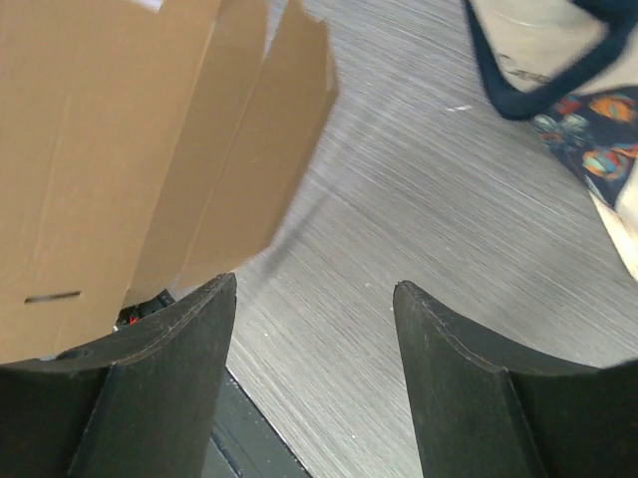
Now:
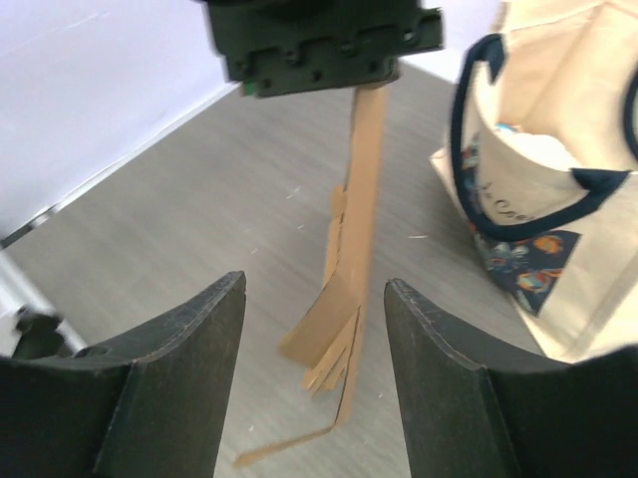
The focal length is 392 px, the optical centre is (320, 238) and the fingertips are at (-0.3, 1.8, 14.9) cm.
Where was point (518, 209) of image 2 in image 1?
[528, 66]
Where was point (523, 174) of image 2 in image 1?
[505, 12]
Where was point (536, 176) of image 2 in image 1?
[517, 12]
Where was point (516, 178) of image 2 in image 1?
[502, 21]
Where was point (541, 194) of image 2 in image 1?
[546, 39]
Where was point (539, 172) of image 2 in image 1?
[518, 5]
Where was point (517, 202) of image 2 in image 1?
[521, 56]
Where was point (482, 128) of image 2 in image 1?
out of view
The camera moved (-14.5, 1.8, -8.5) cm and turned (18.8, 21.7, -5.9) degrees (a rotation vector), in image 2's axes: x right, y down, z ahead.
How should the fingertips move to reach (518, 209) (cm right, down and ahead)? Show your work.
Match in image 1: (528, 66)
Lens distortion: small
Without the rotation = (528, 66) rotated by (-18.8, -21.7, 5.9) degrees = (362, 227)
Parallax in x = 362 − 518 = -156 px
Pixels from centre = 362 − 320 = 42 px
Depth = (focal length × move right − pixels from centre × move ahead) ÷ parallax = (392 × (-14.5) − 42 × (-8.5)) ÷ (-156) = (-5684 − (-357)) ÷ (-156) = -5327 ÷ (-156) = 34.1 cm
Right of the camera ≈ 17.4 cm
Down from the camera ≈ -2.6 cm
From the fingertips = (right, down, depth) − fingertips = (17.4, -2.6, 34.1) − (-0.3, 1.8, 14.9) = (17.7, -4.4, 19.2) cm
Between the fingers? no
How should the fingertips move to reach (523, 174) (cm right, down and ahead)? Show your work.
Match in image 1: (505, 12)
Lens distortion: small
Without the rotation = (505, 12) rotated by (-18.8, -21.7, 5.9) degrees = (345, 183)
Parallax in x = 345 − 523 = -178 px
Pixels from centre = 345 − 320 = 25 px
Depth = (focal length × move right − pixels from centre × move ahead) ÷ parallax = (392 × (-14.5) − 25 × (-8.5)) ÷ (-178) = (-5684 − (-212.5)) ÷ (-178) = -5471.5 ÷ (-178) = 30.7 cm
Right of the camera ≈ 16.1 cm
Down from the camera ≈ -5.1 cm
From the fingertips = (right, down, depth) − fingertips = (16.1, -5.1, 30.7) − (-0.3, 1.8, 14.9) = (16.4, -6.9, 15.8) cm
Between the fingers? no
